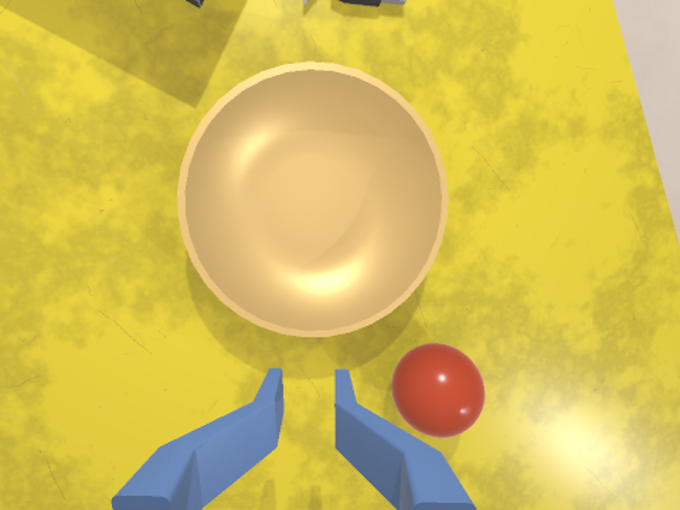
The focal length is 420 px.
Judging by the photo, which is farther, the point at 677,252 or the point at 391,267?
the point at 677,252

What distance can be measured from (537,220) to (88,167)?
221 mm

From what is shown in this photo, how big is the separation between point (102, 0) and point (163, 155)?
6.8cm

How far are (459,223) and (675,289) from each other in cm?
13.7

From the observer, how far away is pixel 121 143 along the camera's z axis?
0.181 metres

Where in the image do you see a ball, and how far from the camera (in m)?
[438,390], 0.181 m

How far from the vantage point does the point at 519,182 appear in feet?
0.723

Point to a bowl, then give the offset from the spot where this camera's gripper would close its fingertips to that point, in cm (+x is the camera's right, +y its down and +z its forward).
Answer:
(312, 199), offset (-0.3, -7.0, 6.2)

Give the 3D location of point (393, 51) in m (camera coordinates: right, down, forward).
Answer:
(0.025, -0.096, 0.200)

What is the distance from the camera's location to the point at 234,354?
0.202 metres

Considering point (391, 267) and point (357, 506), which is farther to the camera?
point (357, 506)

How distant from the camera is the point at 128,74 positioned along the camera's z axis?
179 mm

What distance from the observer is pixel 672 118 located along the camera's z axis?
568 millimetres

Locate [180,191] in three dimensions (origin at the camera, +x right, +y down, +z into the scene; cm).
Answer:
(-6.3, -2.5, 16.3)

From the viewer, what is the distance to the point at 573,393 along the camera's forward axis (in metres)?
0.242

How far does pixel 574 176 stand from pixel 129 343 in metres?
0.240

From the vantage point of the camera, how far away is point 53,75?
17.3 cm

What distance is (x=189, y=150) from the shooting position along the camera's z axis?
0.162 m
